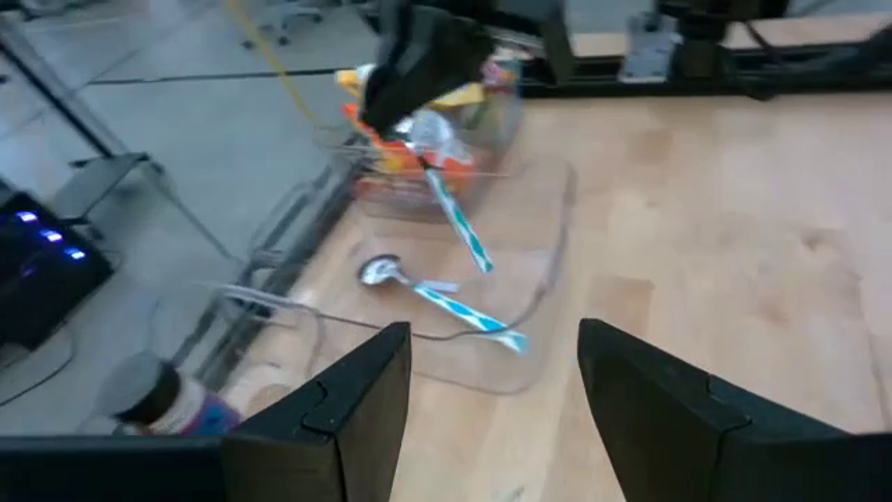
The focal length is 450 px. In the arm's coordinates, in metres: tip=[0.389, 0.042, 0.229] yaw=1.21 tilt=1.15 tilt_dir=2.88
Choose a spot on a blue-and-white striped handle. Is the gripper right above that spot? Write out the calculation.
Blue-and-white striped handle: pixel (516, 340)
Going straight down, the gripper lands: below the image
Error right in the image ≈ -0.003 m
Error up in the image ≈ 0.154 m
Image right, in the arm's axes = (cos(yaw), sin(yaw)) = (cos(1.21), sin(1.21)) = (0.353, 0.936)
Image up, in the arm's axes = (-sin(yaw), cos(yaw)) = (-0.936, 0.353)
Move = error right × image right + error up × image up = -0.003 × (0.353, 0.936) + 0.154 × (-0.936, 0.353) = (-0.145, 0.052) m
Target = tip + move = (0.389, 0.042) + (-0.145, 0.052) = (0.244, 0.094) m
Length of the move = √((-0.145)² + 0.052²) = 0.154 m
Lined up (within 0.02 m)? 0.154 ≥ 0.02, so no
